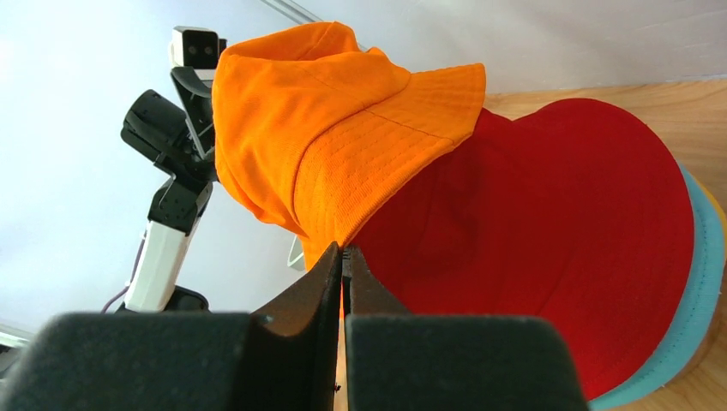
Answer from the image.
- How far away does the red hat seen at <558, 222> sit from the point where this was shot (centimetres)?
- The distance between the lens and the red hat seen at <558, 222> is 20.3 cm.
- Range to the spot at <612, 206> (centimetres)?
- The spot at <612, 206> appears at a camera distance of 20.2 cm.
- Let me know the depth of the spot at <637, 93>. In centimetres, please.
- From the viewpoint of this photo, the spot at <637, 93> is 40.7 cm away.
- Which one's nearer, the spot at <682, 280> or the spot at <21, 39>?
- Comparing how far the spot at <682, 280> and the spot at <21, 39> are from the camera, the nearer is the spot at <682, 280>.
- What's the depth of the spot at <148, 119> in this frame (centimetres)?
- Along the camera's viewing axis, the spot at <148, 119> is 43.2 cm out.
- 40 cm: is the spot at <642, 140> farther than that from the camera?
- no
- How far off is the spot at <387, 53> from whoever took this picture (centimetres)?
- The spot at <387, 53> is at a depth of 82.4 cm.
